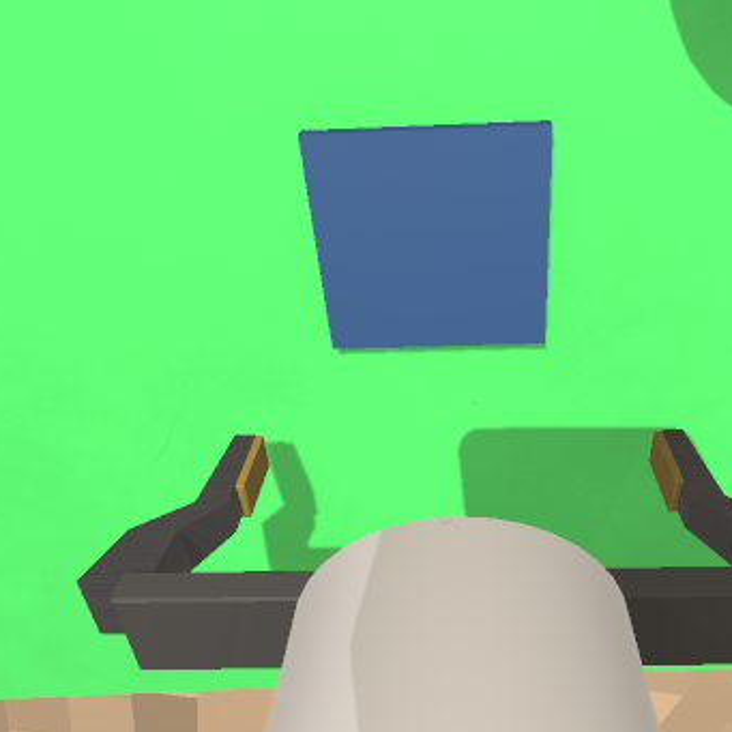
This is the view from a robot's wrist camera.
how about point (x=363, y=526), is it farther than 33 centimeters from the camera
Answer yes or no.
No
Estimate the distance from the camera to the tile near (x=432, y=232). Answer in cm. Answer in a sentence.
It's roughly 13.0 centimeters from the lens.
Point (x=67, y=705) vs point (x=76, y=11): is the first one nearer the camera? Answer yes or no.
No
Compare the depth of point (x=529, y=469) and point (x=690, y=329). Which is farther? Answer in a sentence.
Point (x=529, y=469) is more distant.
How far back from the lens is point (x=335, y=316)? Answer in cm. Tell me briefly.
Around 14.5 centimeters.
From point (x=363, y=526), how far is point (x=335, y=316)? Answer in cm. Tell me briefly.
roughly 7.1 centimeters
